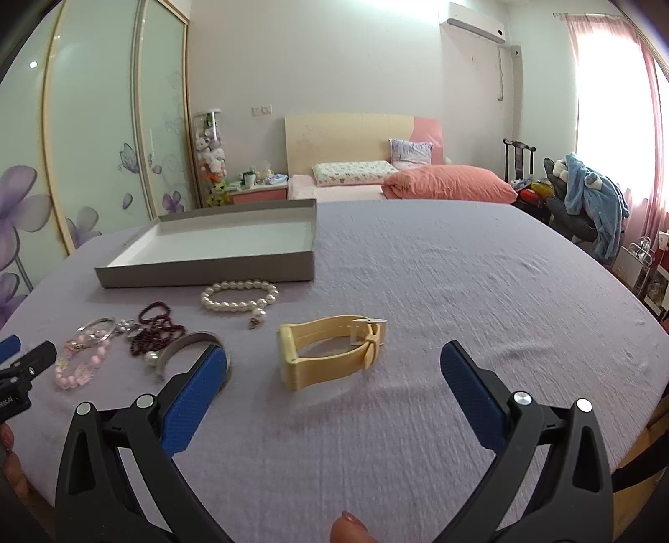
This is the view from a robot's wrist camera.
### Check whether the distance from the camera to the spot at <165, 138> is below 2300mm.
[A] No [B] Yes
B

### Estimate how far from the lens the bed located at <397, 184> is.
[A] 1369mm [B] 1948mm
A

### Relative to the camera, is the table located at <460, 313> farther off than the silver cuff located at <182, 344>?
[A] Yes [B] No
A

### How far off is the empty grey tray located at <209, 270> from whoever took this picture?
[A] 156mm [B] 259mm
B

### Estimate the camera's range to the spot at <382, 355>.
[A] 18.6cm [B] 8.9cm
A

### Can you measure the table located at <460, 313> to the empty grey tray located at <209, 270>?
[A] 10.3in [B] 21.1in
A

